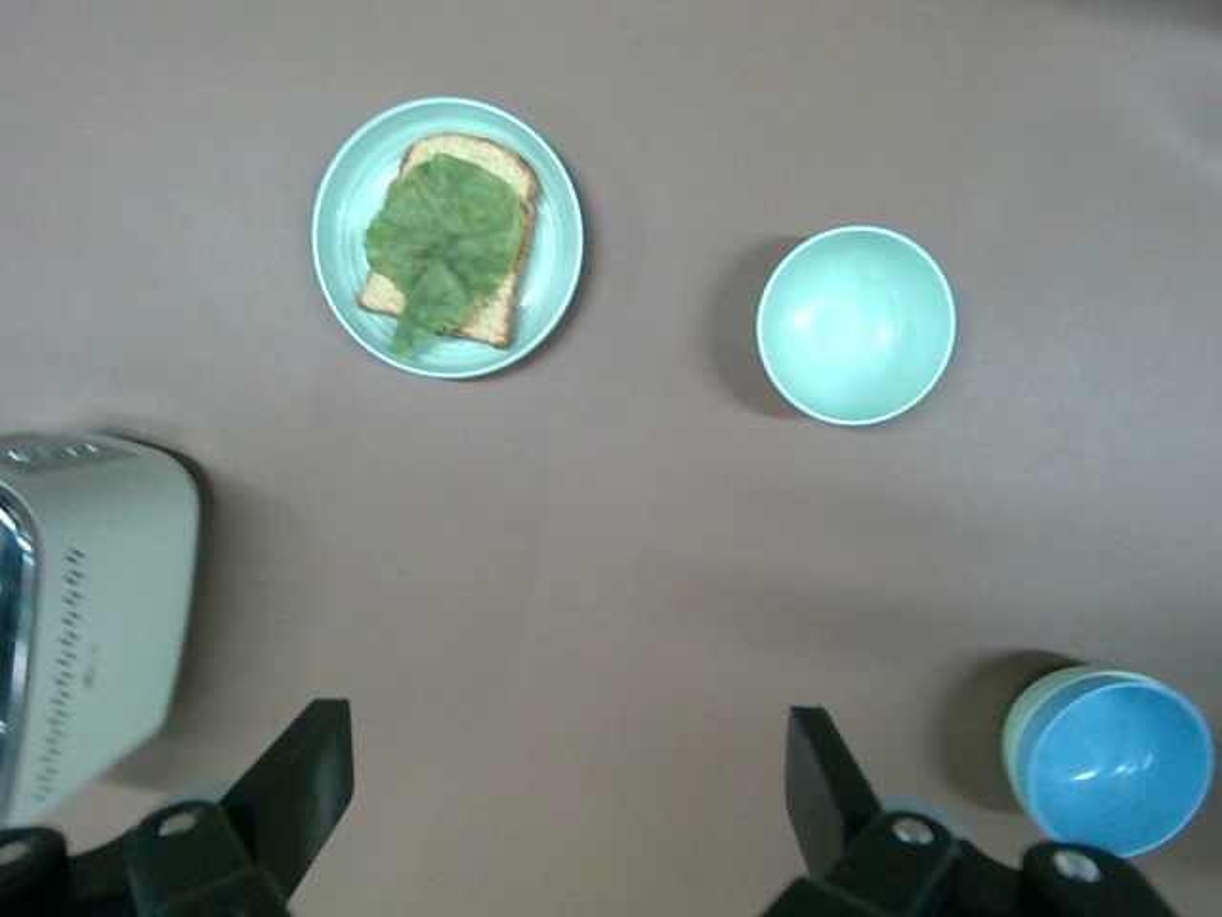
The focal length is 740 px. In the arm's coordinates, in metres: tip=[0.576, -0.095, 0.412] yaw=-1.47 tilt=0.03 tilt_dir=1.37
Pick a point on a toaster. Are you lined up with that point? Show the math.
Toaster: pixel (100, 511)
Going straight down, the gripper lands at: (620, 504)
Offset right in the image: about -0.331 m
Offset up in the image: about 0.016 m
Image right, in the arm's axes = (cos(yaw), sin(yaw)) = (cos(-1.47), sin(-1.47)) = (0.101, -0.995)
Image up, in the arm's axes = (-sin(yaw), cos(yaw)) = (0.995, 0.101)
Move = offset right * image right + offset up * image up = -0.331 * (0.101, -0.995) + 0.016 * (0.995, 0.101) = (-0.018, 0.331) m
New position = tip + move = (0.576, -0.095) + (-0.018, 0.331) = (0.558, 0.236) m
Distance to move = sqrt((-0.018)^2 + 0.331^2) = 0.331 m
Lined up (within 0.02 m)? 0.331 >= 0.02, so no
